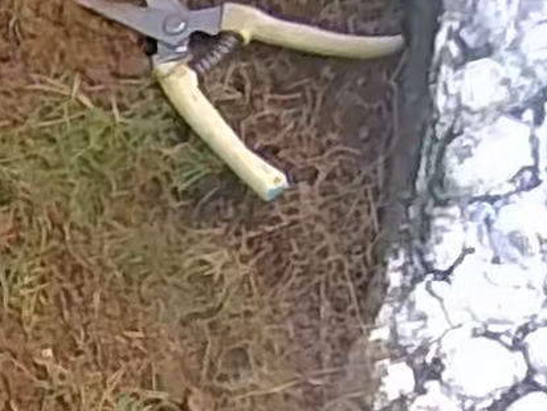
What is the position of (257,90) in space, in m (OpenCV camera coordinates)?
(-0.011, -0.060, 0.536)

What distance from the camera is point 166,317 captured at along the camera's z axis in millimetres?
480

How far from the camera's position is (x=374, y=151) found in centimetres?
51.3

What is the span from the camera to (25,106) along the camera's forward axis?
51.3 centimetres

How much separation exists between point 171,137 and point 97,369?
135 millimetres

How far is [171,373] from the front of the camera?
46.1 cm

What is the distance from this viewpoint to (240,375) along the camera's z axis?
46.1 cm

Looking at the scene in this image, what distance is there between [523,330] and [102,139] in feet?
0.737

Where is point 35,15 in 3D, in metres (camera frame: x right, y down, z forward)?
(-0.134, -0.108, 0.544)

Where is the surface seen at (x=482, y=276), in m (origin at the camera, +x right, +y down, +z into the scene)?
(0.092, 0.034, 0.469)

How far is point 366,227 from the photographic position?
49.2 centimetres

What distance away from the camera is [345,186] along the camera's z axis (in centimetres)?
50.7

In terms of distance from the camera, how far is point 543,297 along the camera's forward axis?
476 mm

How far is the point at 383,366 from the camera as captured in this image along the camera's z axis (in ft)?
1.488

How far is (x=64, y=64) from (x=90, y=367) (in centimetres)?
17.4
